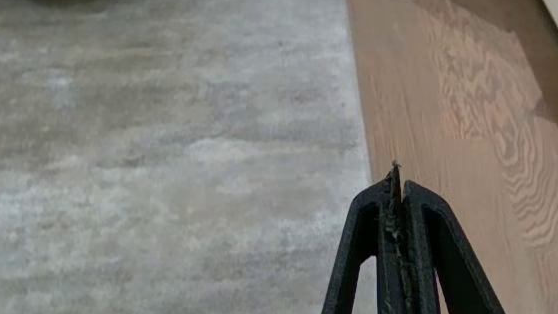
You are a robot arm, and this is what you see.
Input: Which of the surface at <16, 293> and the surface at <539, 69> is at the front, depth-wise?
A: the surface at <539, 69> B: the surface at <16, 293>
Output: B
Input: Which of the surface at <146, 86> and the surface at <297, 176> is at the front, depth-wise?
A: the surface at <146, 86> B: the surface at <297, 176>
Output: B
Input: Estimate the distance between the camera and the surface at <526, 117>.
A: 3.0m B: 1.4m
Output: B
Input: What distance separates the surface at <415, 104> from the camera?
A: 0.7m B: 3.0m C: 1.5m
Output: C
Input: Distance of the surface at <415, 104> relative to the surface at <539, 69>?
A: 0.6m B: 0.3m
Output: B
